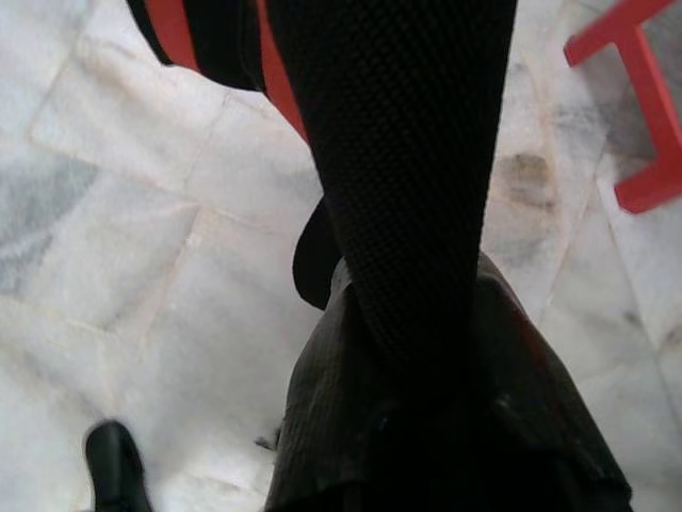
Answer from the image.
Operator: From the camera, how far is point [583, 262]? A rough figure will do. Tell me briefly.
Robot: Its depth is about 30 inches.
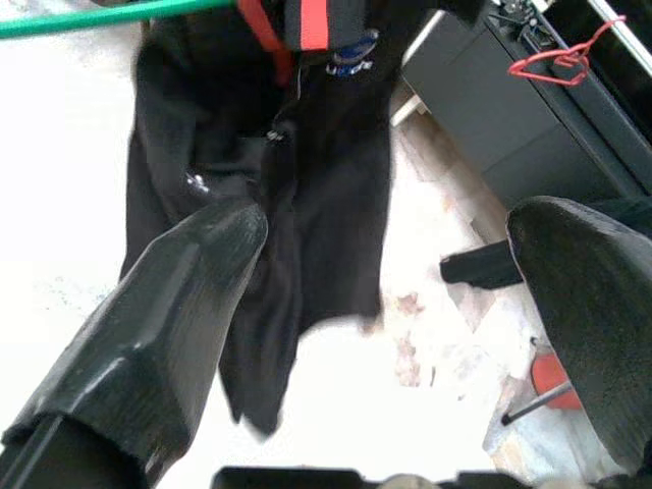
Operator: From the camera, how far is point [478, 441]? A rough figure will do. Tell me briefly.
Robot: Its depth is about 46 inches.
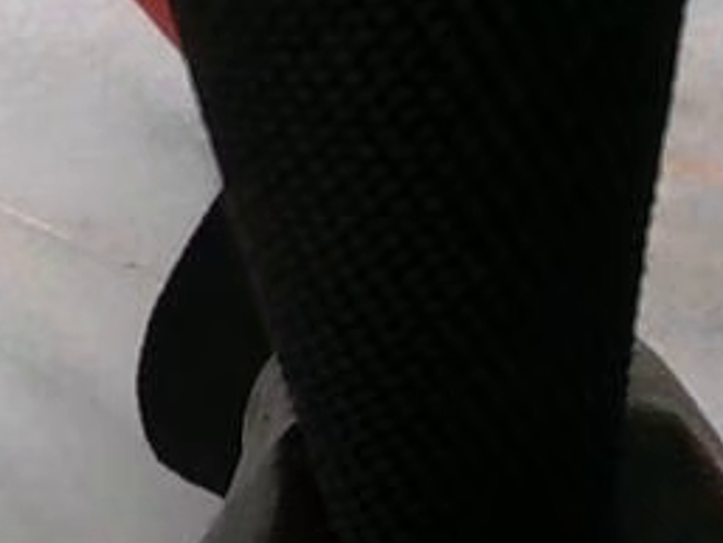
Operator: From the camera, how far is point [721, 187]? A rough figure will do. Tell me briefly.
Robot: Its depth is about 30 inches.
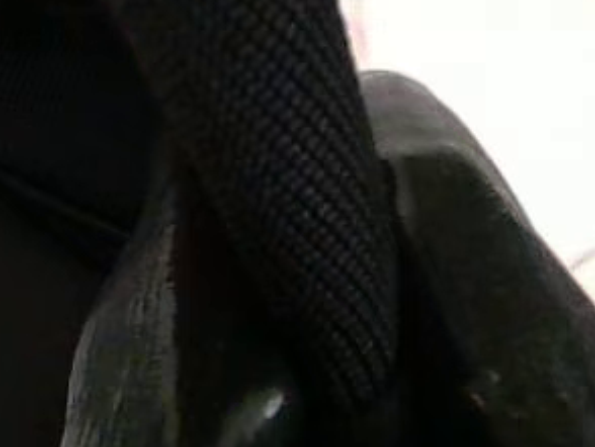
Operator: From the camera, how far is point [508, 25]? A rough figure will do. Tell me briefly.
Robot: Its depth is about 36 inches.
